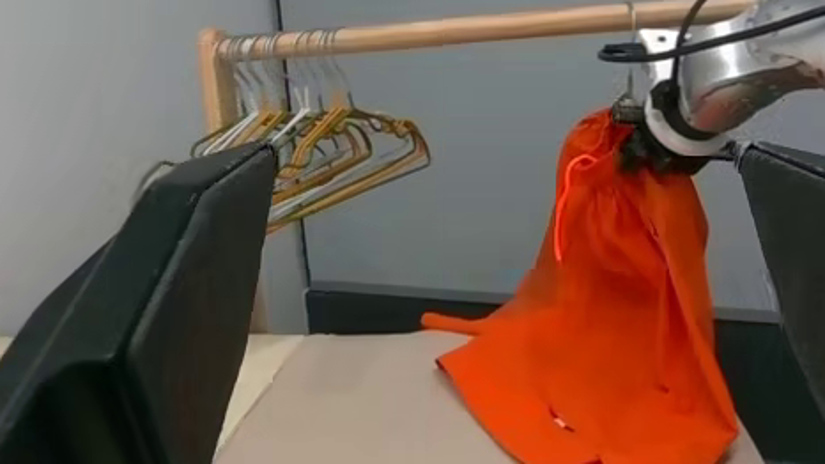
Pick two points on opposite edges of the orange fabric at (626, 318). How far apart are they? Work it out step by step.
True size ≈ 22.5 cm
Edge pixels: (517, 457), (705, 220)
Size in pixels = √((705 − 517)² + (457 − 220)²) = 303 px
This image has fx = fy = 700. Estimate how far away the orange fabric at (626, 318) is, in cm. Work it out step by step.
Distance from the camera = focal length × true size / size in pixels = 700 × 22.5 / 303 = 52.0 cm
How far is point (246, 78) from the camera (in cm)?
73.7
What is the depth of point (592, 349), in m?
0.551
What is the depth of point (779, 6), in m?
0.433
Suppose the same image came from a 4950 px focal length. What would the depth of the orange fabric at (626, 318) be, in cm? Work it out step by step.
Distance from the camera = focal length × true size / size in pixels = 4950 × 22.5 / 303 = 367.6 cm
